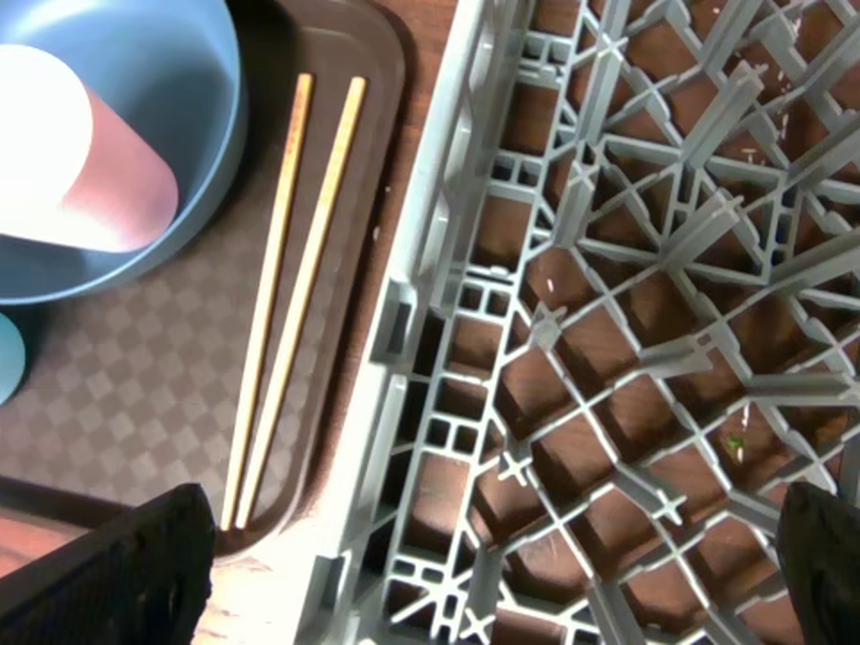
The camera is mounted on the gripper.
1. Measure how far the pale pink cup is from the gripper's fingertips. Measure in millimeters. A rough figure will do.
about 233mm
2. Which side of the fingers is the dark brown serving tray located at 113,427 on, and how far over? Measure in millimeters. A rough figure will do.
left: 192mm
3. How far is the dark brown serving tray in front of your fingers, counting only the direction they point? Measure in millimeters. A rough figure will do.
about 175mm
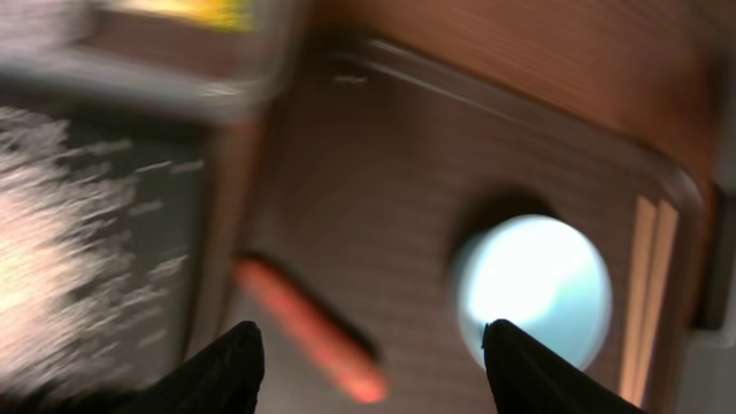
4. Measure how far the dark brown serving tray located at 403,139 is from the gripper's fingertips. Measure in millimeters. A rough figure will do.
about 212mm
